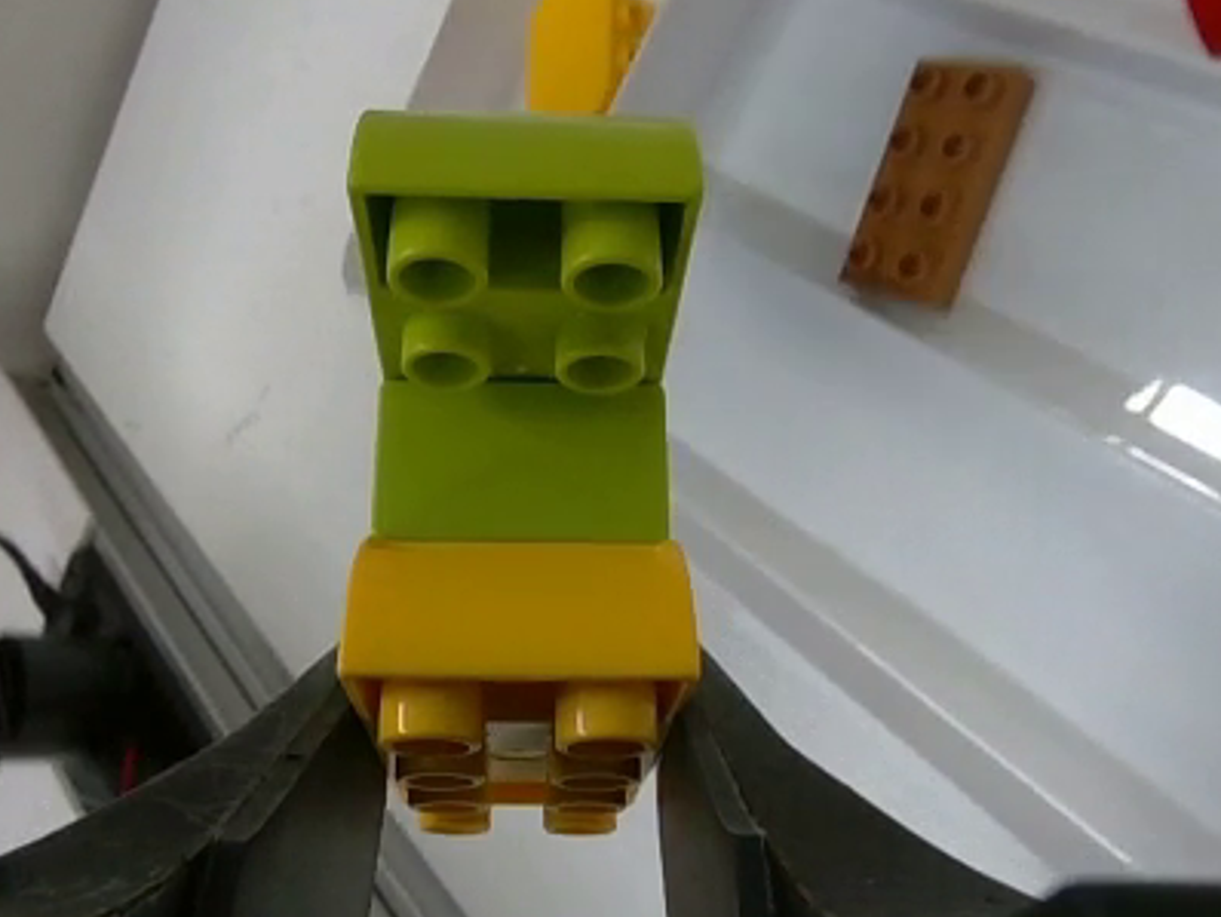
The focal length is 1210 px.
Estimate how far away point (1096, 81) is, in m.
0.298
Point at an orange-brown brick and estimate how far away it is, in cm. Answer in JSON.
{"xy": [961, 108], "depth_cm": 31.3}
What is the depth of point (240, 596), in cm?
55.7
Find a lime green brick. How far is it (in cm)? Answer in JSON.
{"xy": [498, 461], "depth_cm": 12.7}
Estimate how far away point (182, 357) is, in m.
0.628
